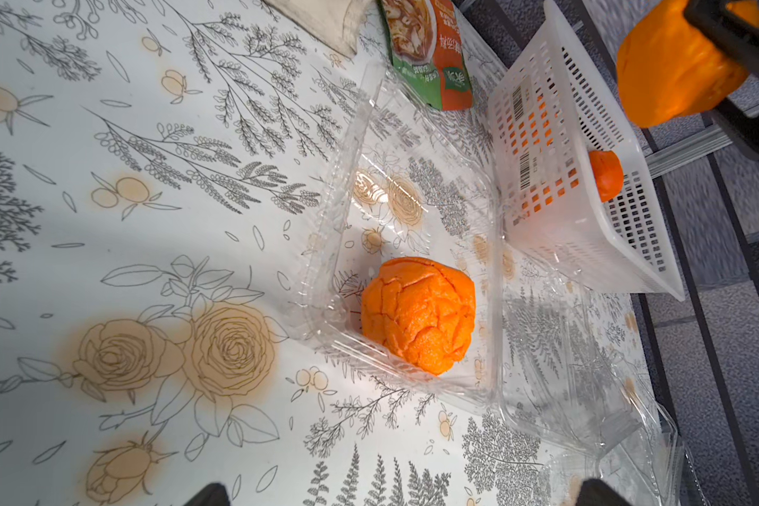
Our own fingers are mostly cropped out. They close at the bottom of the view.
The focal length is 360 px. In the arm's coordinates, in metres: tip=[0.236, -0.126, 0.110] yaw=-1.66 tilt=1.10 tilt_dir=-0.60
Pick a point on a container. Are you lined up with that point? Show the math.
Container: pixel (406, 196)
Spot straight below the gripper: (250, 485)
Offset right in the image: about 0.092 m
Offset up in the image: about 0.193 m
Image right, in the arm's axes = (cos(yaw), sin(yaw)) = (cos(-1.66), sin(-1.66)) = (-0.089, -0.996)
Image up, in the arm's axes = (-sin(yaw), cos(yaw)) = (0.996, -0.089)
Move = offset right * image right + offset up * image up = 0.092 * (-0.089, -0.996) + 0.193 * (0.996, -0.089) = (0.184, -0.109) m
Target = tip + move = (0.236, -0.126) + (0.184, -0.109) = (0.420, -0.235) m
Length of the move = sqrt(0.184^2 + (-0.109)^2) = 0.214 m
Lined up (within 0.02 m)? 0.214 >= 0.02, so no
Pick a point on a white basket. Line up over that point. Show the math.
White basket: pixel (604, 243)
Spot straight below the gripper: (250, 485)
Offset right in the image: about 0.241 m
Offset up in the image: about 0.171 m
Image right, in the arm's axes = (cos(yaw), sin(yaw)) = (cos(-1.66), sin(-1.66)) = (-0.089, -0.996)
Image up, in the arm's axes = (-sin(yaw), cos(yaw)) = (0.996, -0.089)
Move = offset right * image right + offset up * image up = 0.241 * (-0.089, -0.996) + 0.171 * (0.996, -0.089) = (0.149, -0.255) m
Target = tip + move = (0.236, -0.126) + (0.149, -0.255) = (0.385, -0.381) m
Length of the move = sqrt(0.149^2 + (-0.255)^2) = 0.295 m
Already lined up (within 0.02 m)? 0.295 >= 0.02, so no
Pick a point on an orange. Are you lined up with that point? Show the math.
Orange: pixel (420, 296)
Spot straight below the gripper: (250, 485)
Offset right in the image: about 0.053 m
Offset up in the image: about 0.083 m
Image right, in the arm's axes = (cos(yaw), sin(yaw)) = (cos(-1.66), sin(-1.66)) = (-0.089, -0.996)
Image up, in the arm's axes = (-sin(yaw), cos(yaw)) = (0.996, -0.089)
Move = offset right * image right + offset up * image up = 0.053 * (-0.089, -0.996) + 0.083 * (0.996, -0.089) = (0.078, -0.060) m
Target = tip + move = (0.236, -0.126) + (0.078, -0.060) = (0.314, -0.186) m
Length of the move = sqrt(0.078^2 + (-0.060)^2) = 0.098 m
Lined up (within 0.02 m)? 0.098 >= 0.02, so no
